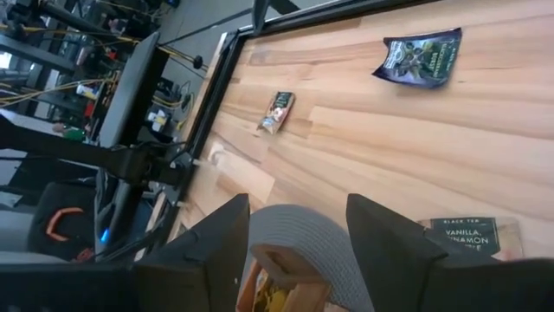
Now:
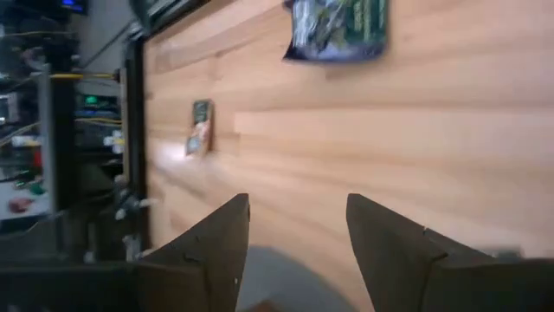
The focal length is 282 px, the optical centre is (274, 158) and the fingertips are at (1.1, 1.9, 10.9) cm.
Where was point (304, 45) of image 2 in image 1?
[391, 68]
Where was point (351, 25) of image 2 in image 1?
[426, 65]
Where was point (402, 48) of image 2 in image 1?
[456, 87]
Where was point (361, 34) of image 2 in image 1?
[432, 71]
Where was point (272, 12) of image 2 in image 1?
[371, 44]
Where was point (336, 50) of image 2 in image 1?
[412, 77]
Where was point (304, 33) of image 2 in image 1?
[393, 61]
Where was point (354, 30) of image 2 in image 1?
[428, 68]
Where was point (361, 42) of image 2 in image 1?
[430, 77]
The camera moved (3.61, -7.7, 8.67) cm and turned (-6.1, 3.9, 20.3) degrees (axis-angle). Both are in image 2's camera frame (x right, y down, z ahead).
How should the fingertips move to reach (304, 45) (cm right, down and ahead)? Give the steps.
In image 1: (391, 68)
Lens distortion: small
Corrected for the turn = (391, 68) rotated by (6.1, -3.9, -20.3) degrees = (330, 3)
Parallax in y = 3 - 45 = -42 px
Pixels from centre = 3 - 158 = -155 px
Depth = (focal length × move down - pixels from centre × move ahead) / parallax = (282 × (-7.7) - (-155) × 8.67) / (-42) = (-2171.4 - (-1343.85)) / (-42) = -827.55 / (-42) = 19.7 cm
Right of the camera = (x - centre x) × depth / focal length = (304 - 274) × 19.7 / 282 = 2.1 cm
Down from the camera = (y - centre y) × depth / focal length = (45 - 158) × 19.7 / 282 = -7.9 cm
Offset = (right, down, depth) - fingertips = (2.1, -7.9, 19.7) - (1.1, 1.9, 10.9) = (1.0, -9.8, 8.8) cm
Is that point where the fingertips would close? no
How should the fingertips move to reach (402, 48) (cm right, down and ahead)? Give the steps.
In image 1: (456, 87)
Lens distortion: small
Corrected for the turn = (456, 87) rotated by (6.1, -3.9, -20.3) degrees = (397, 1)
Parallax in y = 1 - 48 = -47 px
Pixels from centre = 1 - 158 = -157 px
Depth = (focal length × move down - pixels from centre × move ahead) / parallax = (282 × (-7.7) - (-157) × 8.67) / (-47) = (-2171.4 - (-1361.19)) / (-47) = -810.21 / (-47) = 17.2 cm
Right of the camera = (x - centre x) × depth / focal length = (402 - 274) × 17.2 / 282 = 7.8 cm
Down from the camera = (y - centre y) × depth / focal length = (48 - 158) × 17.2 / 282 = -6.7 cm
Offset = (right, down, depth) - fingertips = (7.8, -6.7, 17.2) - (1.1, 1.9, 10.9) = (6.7, -8.6, 6.3) cm
Is that point where the fingertips would close? no
